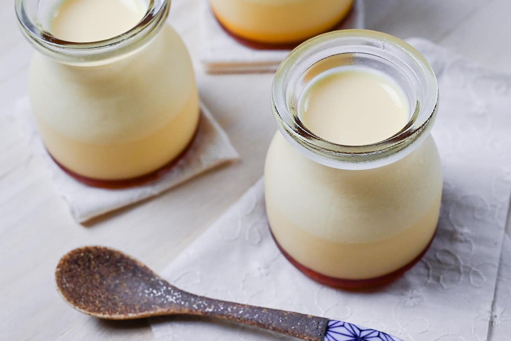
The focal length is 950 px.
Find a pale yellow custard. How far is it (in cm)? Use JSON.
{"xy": [353, 198], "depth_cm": 32.9}
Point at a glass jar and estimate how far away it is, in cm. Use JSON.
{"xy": [354, 181], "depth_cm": 32.7}
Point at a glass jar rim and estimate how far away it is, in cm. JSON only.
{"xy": [353, 151], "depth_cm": 30.6}
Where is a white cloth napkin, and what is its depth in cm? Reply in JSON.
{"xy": [113, 200], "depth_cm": 39.6}
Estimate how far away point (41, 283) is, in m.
0.377
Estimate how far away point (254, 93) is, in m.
0.431
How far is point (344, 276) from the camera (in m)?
0.358
